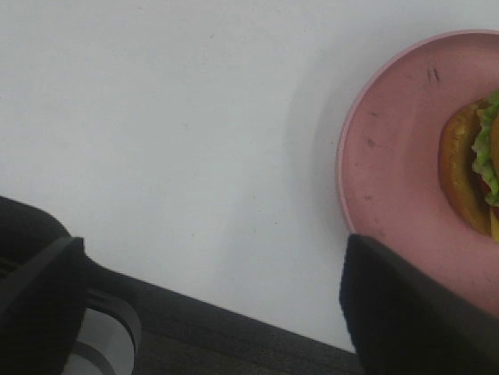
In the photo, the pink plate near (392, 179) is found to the right of the gripper.
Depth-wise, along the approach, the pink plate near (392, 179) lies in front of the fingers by 18 cm.
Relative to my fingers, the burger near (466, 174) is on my right.
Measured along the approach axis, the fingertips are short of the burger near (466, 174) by 17 cm.
